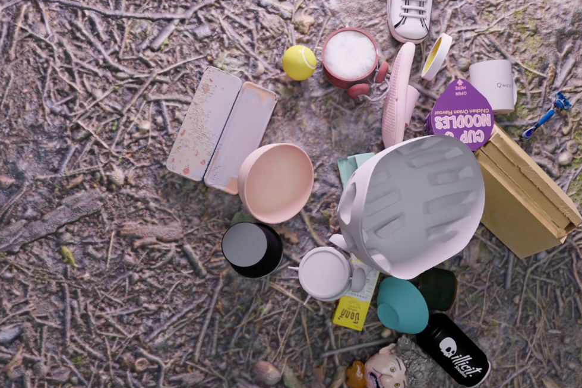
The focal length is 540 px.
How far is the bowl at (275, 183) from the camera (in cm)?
101.4
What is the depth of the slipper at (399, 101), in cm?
106.2
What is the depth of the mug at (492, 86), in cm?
111.6
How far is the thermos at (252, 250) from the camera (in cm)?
95.3
